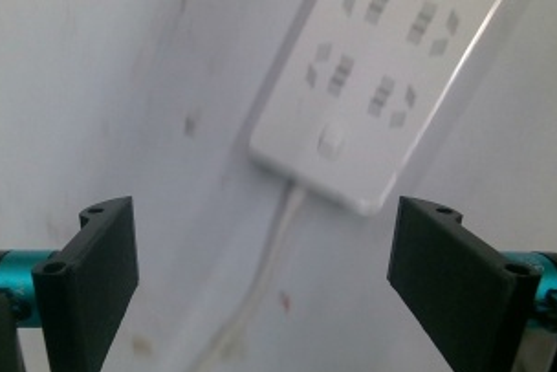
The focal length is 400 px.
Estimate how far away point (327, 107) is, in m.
0.223
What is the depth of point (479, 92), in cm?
23.9
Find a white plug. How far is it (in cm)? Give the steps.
Position in the image: (382, 50)
Endpoints: (301, 35), (433, 111)
Apparent span = √((433 - 301)² + (111 - 35)²) = 152 px
Actual span ≈ 8.4 cm
Depth = focal length · actual span / apparent span = 400 · 8.4 / 152 = 22.1 cm
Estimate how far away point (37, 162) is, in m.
0.278
